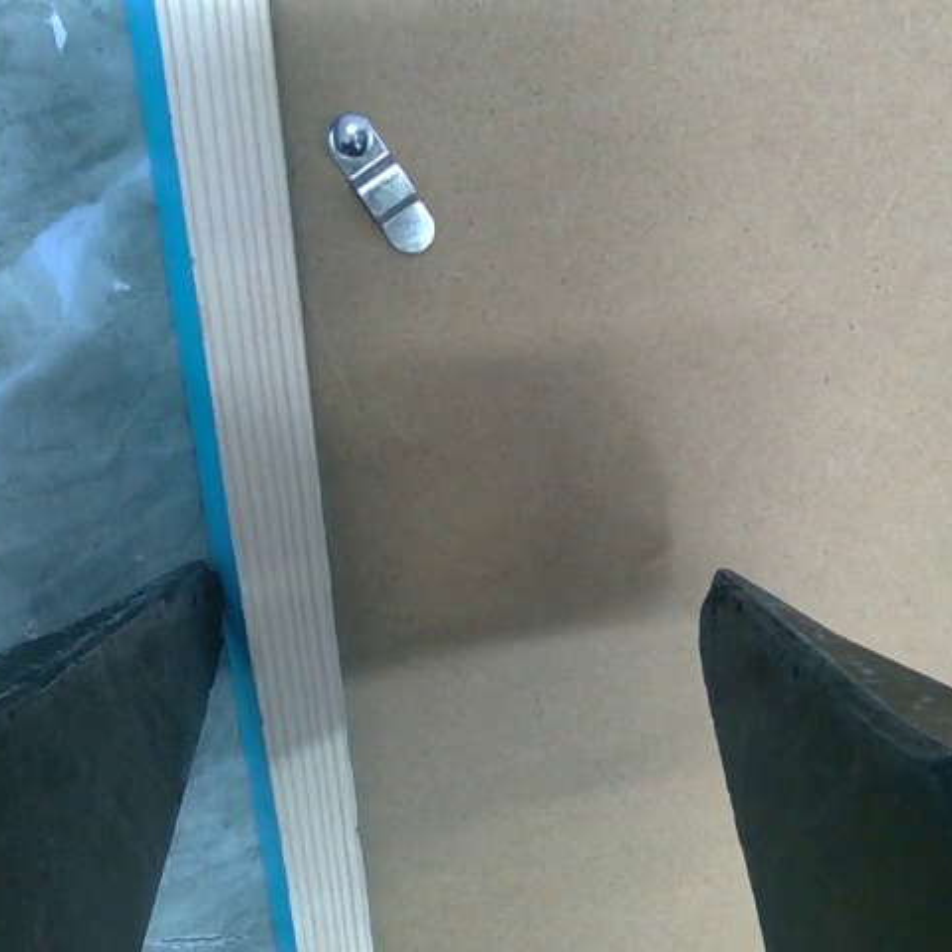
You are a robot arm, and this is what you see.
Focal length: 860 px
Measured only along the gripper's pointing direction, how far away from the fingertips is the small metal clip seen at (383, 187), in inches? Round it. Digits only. 2
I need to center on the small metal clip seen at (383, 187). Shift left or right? left
